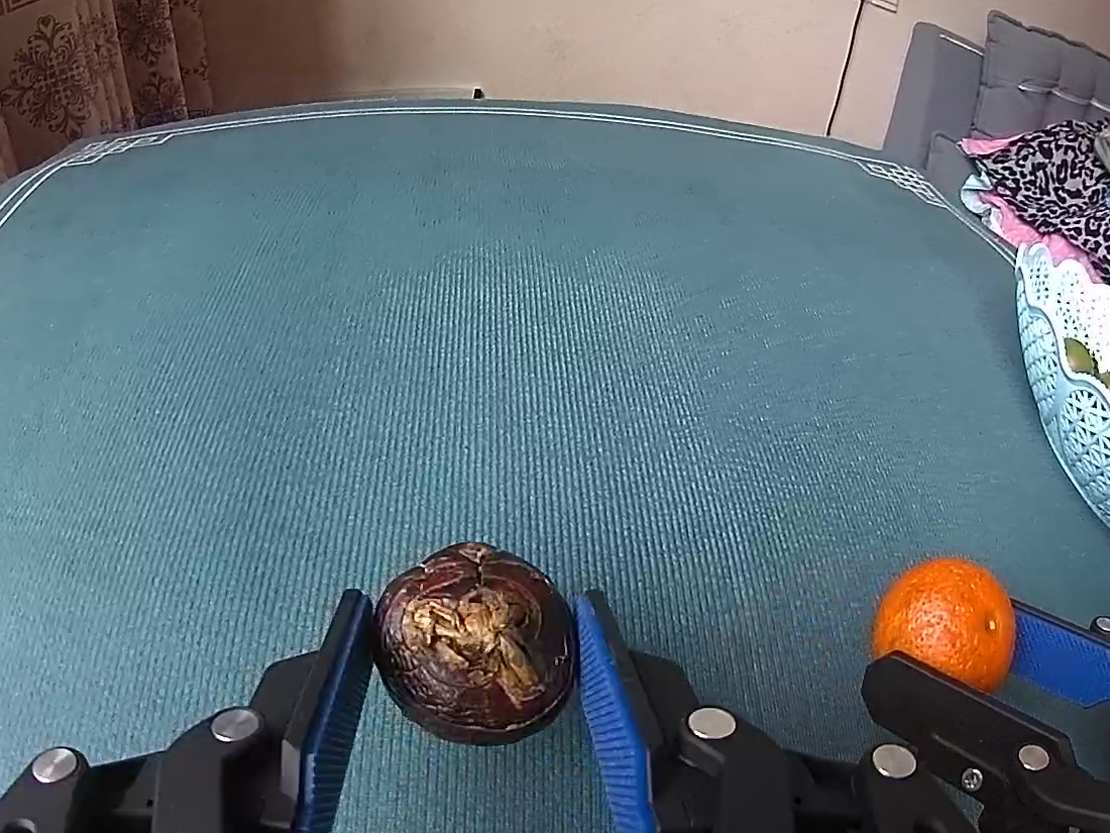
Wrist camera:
Work out how far the orange seen at (949, 613) is from the camera's viewpoint. Measure in centimeters. Roughly is fine. Reply in plain English.
Answer:
The depth of the orange seen at (949, 613) is 10 cm.
Width of the dark brown wrinkled fruit seen at (477, 645) please. Measure in centimeters. Roughly is fine. Reply in plain English.
Answer:
To fit around the dark brown wrinkled fruit seen at (477, 645), the fingers should spread 4 cm.
